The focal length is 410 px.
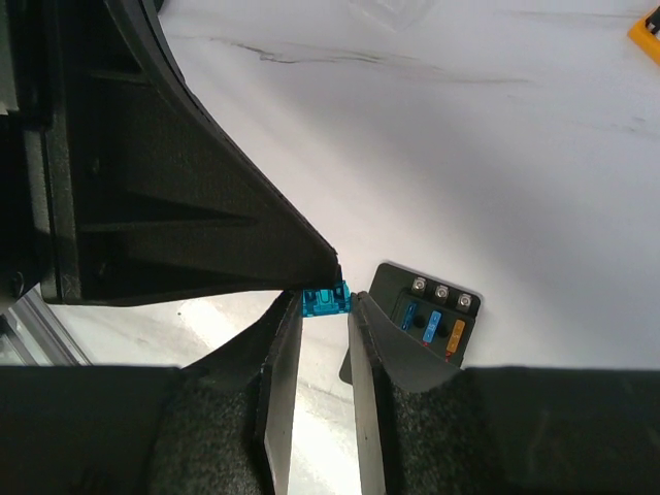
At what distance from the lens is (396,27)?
0.962 ft

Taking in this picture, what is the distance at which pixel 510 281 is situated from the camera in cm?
26.2

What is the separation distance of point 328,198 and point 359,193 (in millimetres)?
23

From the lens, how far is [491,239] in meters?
0.267

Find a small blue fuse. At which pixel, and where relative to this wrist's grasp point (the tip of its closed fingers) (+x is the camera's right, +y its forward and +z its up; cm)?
(328,299), offset (0.4, -0.4, 0.0)

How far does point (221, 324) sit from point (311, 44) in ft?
0.729

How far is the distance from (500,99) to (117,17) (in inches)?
9.79

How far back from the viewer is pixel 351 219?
288 millimetres

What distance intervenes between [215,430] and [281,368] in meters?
0.044

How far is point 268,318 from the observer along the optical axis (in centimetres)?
11.1

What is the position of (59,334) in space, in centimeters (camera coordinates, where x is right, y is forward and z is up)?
(-23.3, 34.1, -7.2)

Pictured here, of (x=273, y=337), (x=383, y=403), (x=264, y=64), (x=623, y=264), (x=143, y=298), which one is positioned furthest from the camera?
(x=264, y=64)

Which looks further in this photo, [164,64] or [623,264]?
[623,264]

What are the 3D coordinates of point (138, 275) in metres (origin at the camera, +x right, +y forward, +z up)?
(-0.059, 0.122, -0.008)

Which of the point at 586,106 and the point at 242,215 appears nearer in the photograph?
the point at 242,215

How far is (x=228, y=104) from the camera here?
319mm

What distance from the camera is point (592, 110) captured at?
260 millimetres

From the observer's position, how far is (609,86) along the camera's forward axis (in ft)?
0.848
